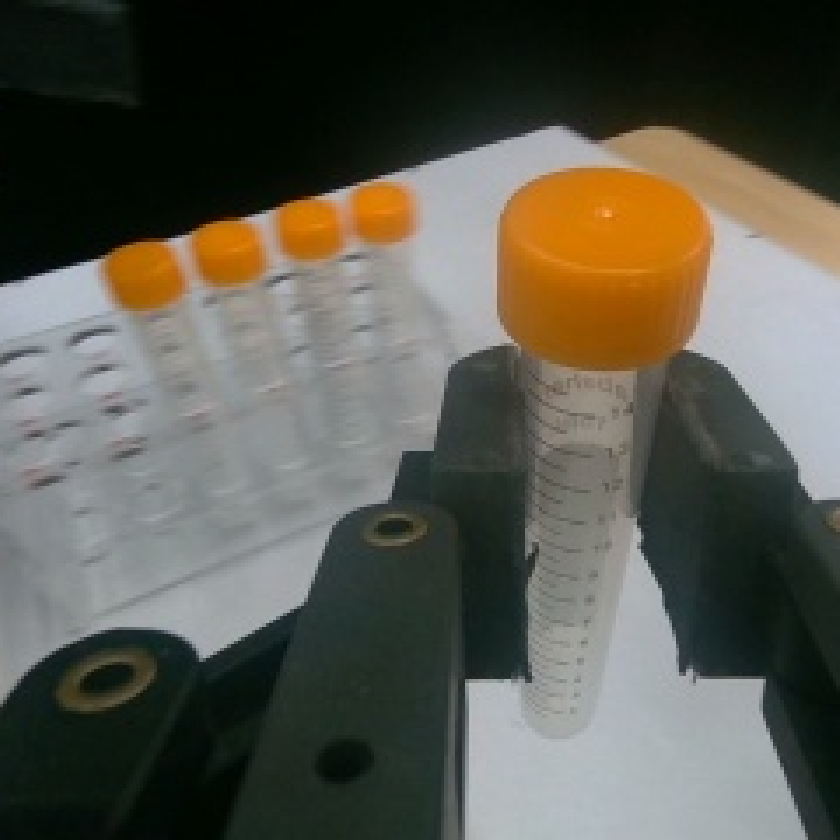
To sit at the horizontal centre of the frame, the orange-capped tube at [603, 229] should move left.
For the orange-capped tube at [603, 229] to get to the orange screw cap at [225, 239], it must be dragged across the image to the left.
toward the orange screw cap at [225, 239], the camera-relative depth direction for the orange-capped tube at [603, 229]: farther
